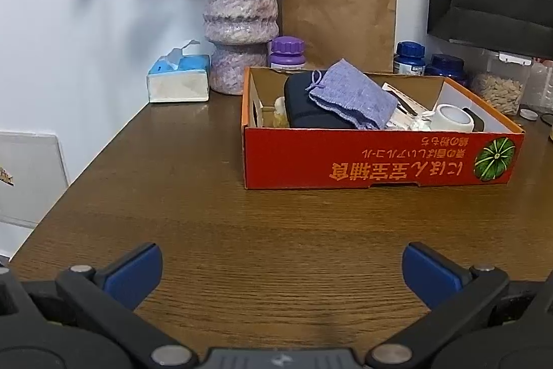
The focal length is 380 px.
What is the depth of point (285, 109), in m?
0.438
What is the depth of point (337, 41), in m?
0.632
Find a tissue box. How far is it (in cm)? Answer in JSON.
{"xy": [183, 83], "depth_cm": 59.6}
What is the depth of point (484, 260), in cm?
29.3
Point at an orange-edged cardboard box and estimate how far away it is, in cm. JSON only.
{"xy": [281, 158], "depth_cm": 36.7}
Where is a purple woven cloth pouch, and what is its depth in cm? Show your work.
Position in the image: (342, 90)
Edge pixels: (313, 72), (389, 118)
Size in pixels = sqrt((389 - 313)^2 + (118 - 72)^2) = 89 px
Actual size ≈ 10.3 cm
Depth = focal length * actual size / size in pixels = 380 * 10.3 / 89 = 44.0 cm
